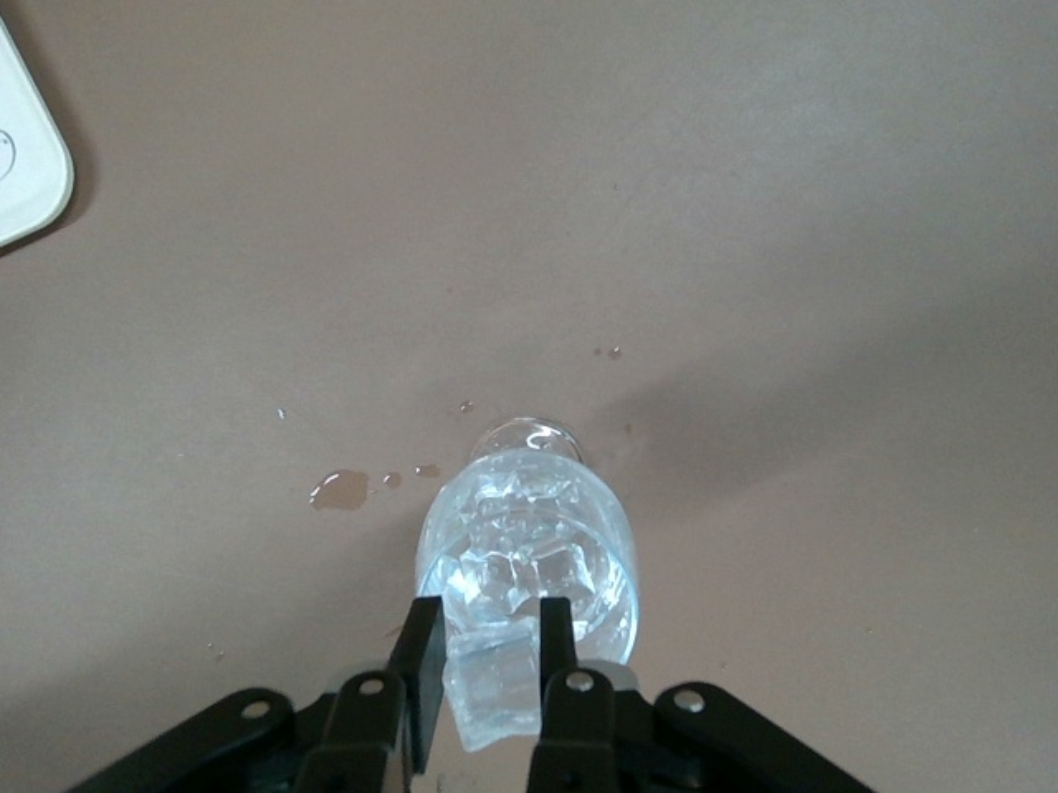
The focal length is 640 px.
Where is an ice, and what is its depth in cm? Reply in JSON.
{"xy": [490, 669], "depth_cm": 16.6}
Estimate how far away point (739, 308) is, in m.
0.368
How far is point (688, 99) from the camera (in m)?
0.358
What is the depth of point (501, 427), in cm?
37.4
